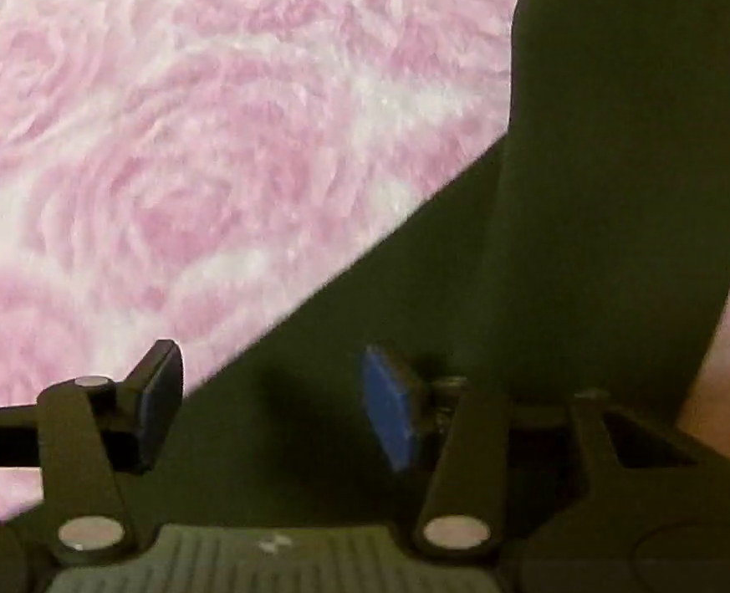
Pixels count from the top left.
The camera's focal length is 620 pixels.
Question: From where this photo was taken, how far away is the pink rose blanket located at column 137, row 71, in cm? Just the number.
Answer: 21.2

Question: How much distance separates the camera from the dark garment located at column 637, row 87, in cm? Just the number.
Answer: 18.7

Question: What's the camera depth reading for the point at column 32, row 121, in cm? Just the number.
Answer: 21.9

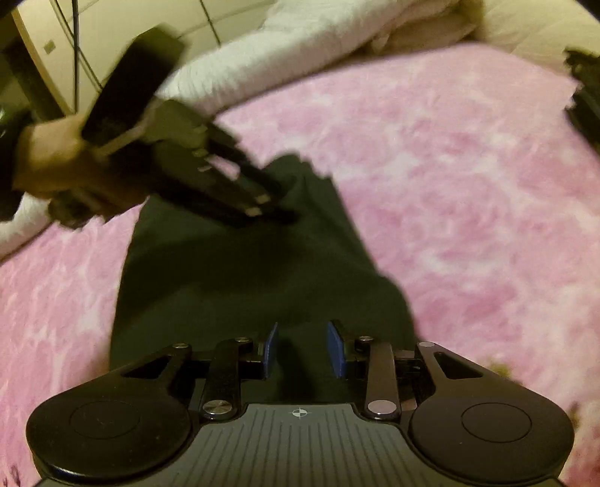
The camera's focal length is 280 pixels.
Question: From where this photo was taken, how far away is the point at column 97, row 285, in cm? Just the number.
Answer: 34.7

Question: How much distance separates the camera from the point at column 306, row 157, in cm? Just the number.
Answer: 36.3

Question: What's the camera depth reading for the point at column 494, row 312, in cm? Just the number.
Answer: 18.6

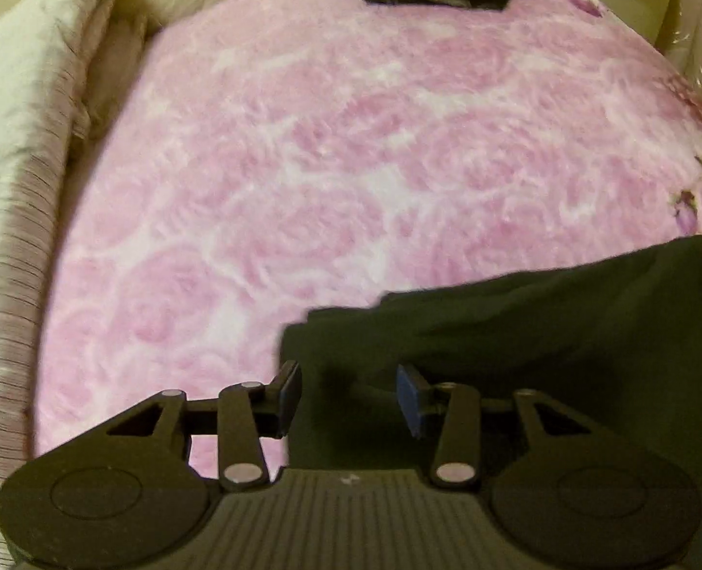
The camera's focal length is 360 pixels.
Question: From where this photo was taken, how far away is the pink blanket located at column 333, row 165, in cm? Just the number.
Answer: 25.9

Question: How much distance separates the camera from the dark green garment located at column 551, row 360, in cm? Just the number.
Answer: 14.2

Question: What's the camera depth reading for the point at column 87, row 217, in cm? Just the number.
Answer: 32.8

